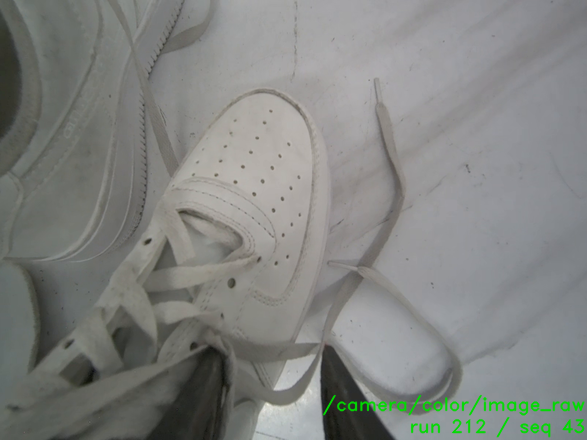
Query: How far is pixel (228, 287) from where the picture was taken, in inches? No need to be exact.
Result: 4
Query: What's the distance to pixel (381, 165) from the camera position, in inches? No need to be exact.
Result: 7
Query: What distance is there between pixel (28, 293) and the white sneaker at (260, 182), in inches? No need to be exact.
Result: 7
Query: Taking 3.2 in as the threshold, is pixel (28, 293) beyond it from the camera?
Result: Yes.
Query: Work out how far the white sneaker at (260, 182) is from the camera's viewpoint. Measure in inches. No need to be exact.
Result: 5
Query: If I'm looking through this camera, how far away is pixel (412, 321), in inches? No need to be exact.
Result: 7
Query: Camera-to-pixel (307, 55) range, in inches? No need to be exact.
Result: 7
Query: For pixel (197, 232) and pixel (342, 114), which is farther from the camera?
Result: pixel (342, 114)
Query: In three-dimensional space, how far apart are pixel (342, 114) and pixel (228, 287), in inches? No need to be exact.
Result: 5
